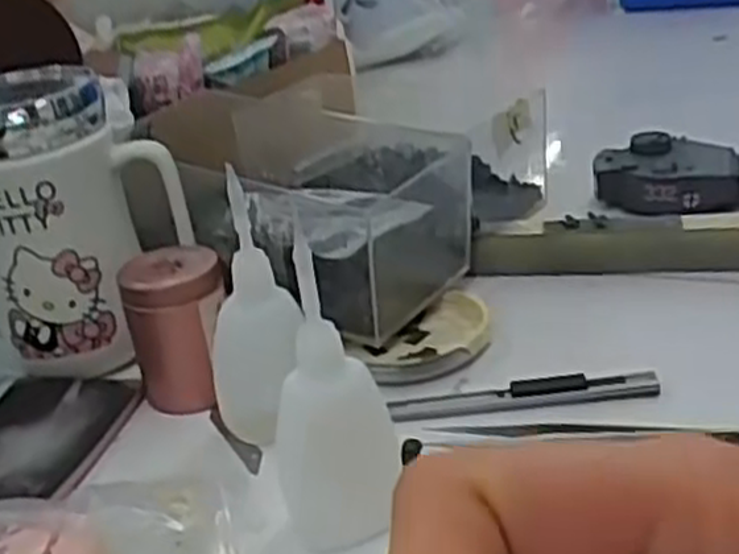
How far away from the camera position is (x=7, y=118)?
0.441 m

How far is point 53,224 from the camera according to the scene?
0.457 m

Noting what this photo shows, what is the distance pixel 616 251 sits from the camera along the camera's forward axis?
0.516 meters

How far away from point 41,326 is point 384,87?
2.108ft

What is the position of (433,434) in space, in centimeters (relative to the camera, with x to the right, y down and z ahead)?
(2.6, 6.5, 41.6)

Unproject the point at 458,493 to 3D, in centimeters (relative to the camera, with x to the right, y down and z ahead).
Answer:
(1.2, 2.9, 13.3)

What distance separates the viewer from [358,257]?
47.0cm

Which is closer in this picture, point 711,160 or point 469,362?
point 469,362

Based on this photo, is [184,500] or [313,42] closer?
[184,500]

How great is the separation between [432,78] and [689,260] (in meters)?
0.569

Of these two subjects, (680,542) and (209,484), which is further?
(209,484)

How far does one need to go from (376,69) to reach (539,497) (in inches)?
36.99

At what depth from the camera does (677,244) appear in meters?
0.508

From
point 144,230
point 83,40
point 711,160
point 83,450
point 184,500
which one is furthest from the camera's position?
point 83,40

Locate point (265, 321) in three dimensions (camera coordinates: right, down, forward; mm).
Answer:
(-41, 17, 398)

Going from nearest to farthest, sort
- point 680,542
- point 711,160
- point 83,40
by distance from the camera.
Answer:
point 680,542, point 711,160, point 83,40

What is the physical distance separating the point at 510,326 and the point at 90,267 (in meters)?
0.198

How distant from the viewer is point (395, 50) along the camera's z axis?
39.97 inches

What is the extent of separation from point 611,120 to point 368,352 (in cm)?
66.6

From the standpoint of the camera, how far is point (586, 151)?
43.39 inches

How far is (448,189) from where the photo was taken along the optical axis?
0.518m

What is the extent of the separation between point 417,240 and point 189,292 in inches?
5.20

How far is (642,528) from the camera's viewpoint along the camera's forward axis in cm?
13.6
